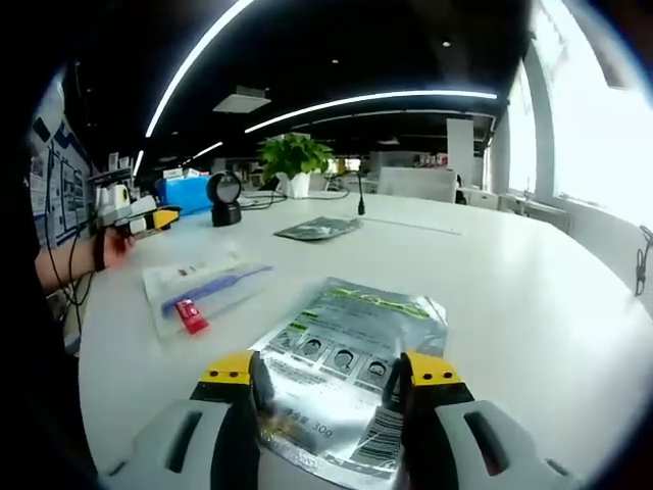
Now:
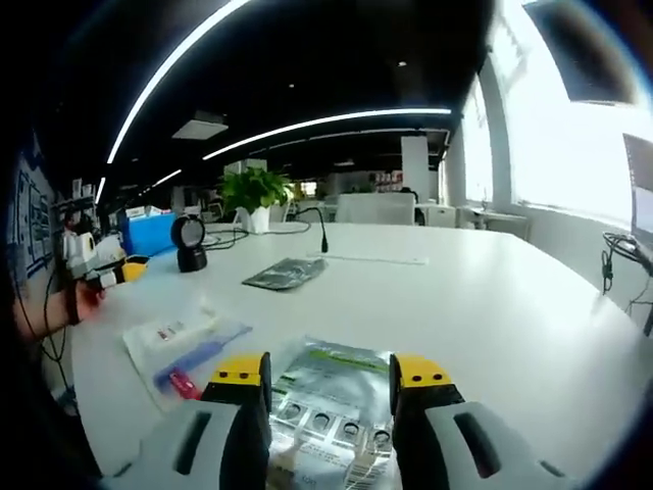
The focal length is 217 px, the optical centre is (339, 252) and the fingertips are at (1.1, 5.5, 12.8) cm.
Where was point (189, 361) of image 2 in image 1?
[200, 291]
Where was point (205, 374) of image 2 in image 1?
[215, 303]
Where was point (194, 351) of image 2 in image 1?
[208, 283]
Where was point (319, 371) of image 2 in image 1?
[345, 309]
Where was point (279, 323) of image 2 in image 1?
[304, 266]
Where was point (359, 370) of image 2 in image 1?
[389, 310]
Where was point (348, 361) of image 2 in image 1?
[377, 302]
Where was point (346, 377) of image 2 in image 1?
[374, 316]
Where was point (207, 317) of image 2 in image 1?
[232, 259]
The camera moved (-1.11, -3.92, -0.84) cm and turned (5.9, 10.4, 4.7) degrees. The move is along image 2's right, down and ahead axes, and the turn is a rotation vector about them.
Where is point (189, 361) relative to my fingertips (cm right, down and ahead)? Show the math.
Match in image 1: (200, 291)
Lens distortion: too large to triangulate
Depth by eye ~ 14.8 cm
Right of the camera ~ -14.1 cm
Down from the camera ~ 10.3 cm
Offset = (right, down, depth) - fingertips = (-14.1, 10.3, 14.8) - (1.1, 5.5, 12.8) = (-15.2, 4.8, 2.0) cm
Between the fingers? no
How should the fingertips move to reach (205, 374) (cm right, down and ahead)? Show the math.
Match in image 1: (215, 303)
Lens distortion: too large to triangulate
Depth by eye ~ 14.3 cm
Right of the camera ~ -11.9 cm
Down from the camera ~ 10.9 cm
Offset = (right, down, depth) - fingertips = (-11.9, 10.9, 14.3) - (1.1, 5.5, 12.8) = (-13.0, 5.4, 1.5) cm
Between the fingers? no
